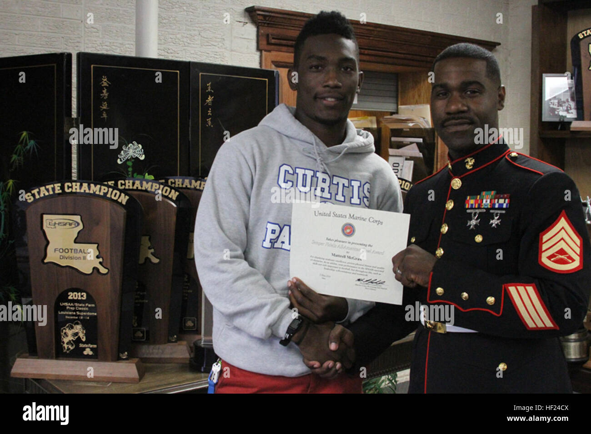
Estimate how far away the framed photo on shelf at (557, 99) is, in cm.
341.6
